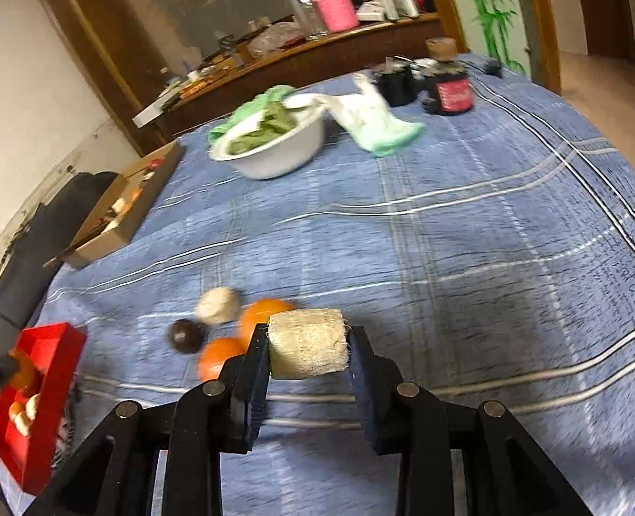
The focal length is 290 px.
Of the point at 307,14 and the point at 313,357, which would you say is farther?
the point at 307,14

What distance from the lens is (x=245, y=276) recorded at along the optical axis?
229 mm

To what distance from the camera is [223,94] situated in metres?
0.780

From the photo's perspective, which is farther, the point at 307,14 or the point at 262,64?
the point at 262,64

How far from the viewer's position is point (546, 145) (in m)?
0.183

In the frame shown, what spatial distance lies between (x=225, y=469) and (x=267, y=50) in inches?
41.27

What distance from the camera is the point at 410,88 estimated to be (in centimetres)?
33.1

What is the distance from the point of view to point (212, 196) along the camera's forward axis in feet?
1.199

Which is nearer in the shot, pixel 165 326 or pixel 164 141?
pixel 165 326

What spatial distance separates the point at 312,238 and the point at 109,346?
0.736 ft

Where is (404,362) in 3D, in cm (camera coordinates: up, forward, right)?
(-5.5, 14.2, 4.6)

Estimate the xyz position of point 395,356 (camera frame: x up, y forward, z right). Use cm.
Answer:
(-5.2, 14.6, 4.2)

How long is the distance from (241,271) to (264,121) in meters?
0.201

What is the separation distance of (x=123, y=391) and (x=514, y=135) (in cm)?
42.7

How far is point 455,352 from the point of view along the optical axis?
13.3cm

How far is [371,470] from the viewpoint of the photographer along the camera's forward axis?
4.27 inches

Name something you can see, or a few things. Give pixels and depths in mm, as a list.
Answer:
- oranges (220, 351): 161 mm

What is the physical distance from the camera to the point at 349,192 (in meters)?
0.257
